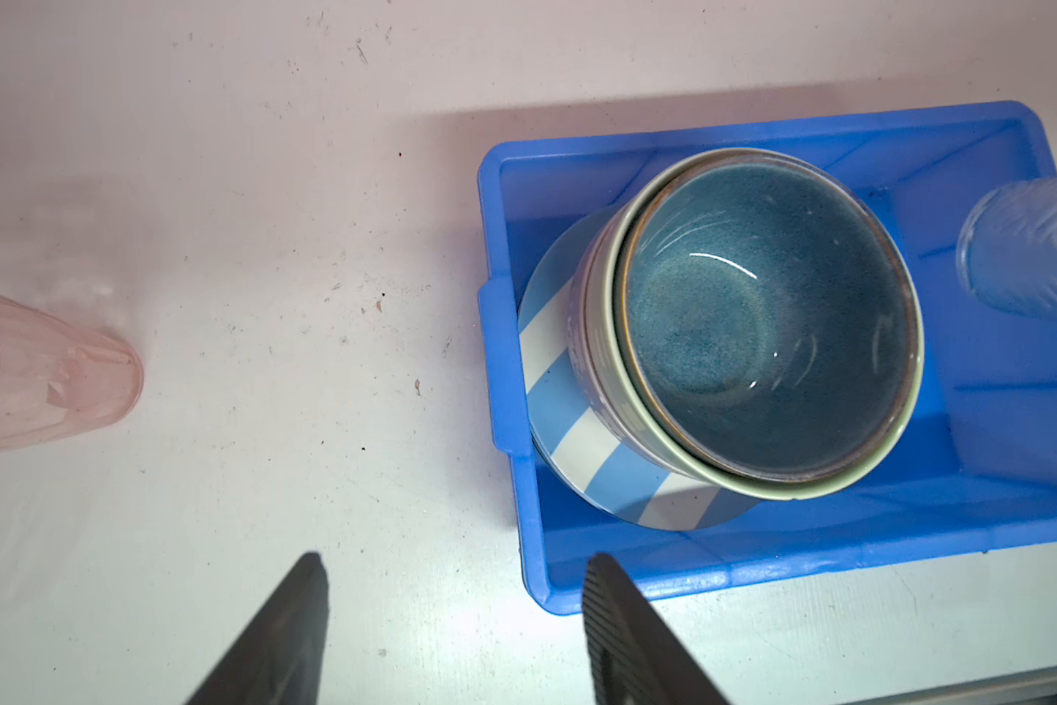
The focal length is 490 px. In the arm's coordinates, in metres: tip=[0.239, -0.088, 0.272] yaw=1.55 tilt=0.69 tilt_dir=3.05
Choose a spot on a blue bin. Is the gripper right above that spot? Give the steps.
Blue bin: pixel (1020, 464)
Going straight down, the gripper lands at: (428, 471)
Error right in the picture ≈ 0.396 m
Error up in the picture ≈ 0.003 m
Picture right, in the arm's axes = (cos(yaw), sin(yaw)) = (cos(1.55), sin(1.55)) = (0.021, 1.000)
Picture up, in the arm's axes = (-sin(yaw), cos(yaw)) = (-1.000, 0.021)
Move = error right × picture right + error up × picture up = 0.396 × (0.021, 1.000) + 0.003 × (-1.000, 0.021) = (0.005, 0.396) m
New position = tip + move = (0.239, -0.088) + (0.005, 0.396) = (0.244, 0.308) m
Length of the move = √(0.005² + 0.396²) = 0.396 m
Lined up (within 0.02 m)? 0.396 ≥ 0.02, so no
